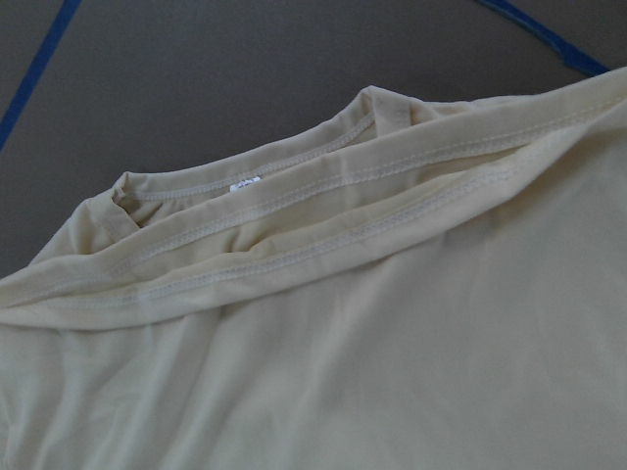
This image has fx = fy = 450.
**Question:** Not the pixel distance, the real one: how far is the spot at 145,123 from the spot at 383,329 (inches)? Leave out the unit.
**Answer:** 7.4

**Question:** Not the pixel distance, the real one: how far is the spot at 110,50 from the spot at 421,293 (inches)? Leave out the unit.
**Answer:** 9.3

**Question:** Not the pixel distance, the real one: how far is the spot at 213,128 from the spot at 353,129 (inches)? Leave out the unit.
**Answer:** 3.3

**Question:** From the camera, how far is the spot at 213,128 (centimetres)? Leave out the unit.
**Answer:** 26.7

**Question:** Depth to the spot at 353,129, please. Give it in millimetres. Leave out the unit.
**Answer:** 245

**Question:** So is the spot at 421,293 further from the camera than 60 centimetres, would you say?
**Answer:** No

